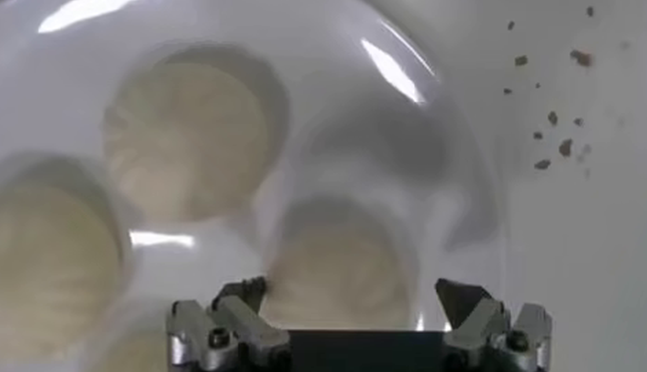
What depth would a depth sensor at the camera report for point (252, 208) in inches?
9.9 inches
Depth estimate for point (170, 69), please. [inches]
9.2 inches
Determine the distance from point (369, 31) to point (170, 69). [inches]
4.1 inches
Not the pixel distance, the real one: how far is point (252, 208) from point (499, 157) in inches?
5.9 inches
